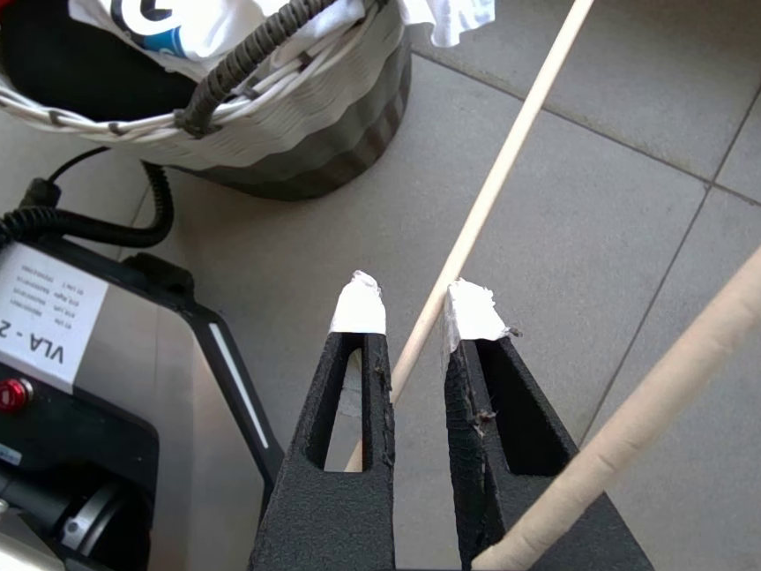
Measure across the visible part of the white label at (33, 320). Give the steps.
Real span ≈ 9.6 cm
Endpoints: (13, 367), (60, 261)
Span in pixels = √((60 − 13)² + (367 − 261)²) = 116 px
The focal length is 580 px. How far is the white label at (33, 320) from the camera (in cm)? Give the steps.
Depth = focal length × real span / span in pixels = 580 × 9.6 / 116 = 48.0 cm
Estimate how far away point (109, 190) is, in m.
0.71
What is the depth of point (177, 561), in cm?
46.5
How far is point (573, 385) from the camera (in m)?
0.66
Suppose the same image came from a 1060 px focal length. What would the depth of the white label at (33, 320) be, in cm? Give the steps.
Depth = focal length × real span / span in pixels = 1060 × 9.6 / 116 = 87.7 cm
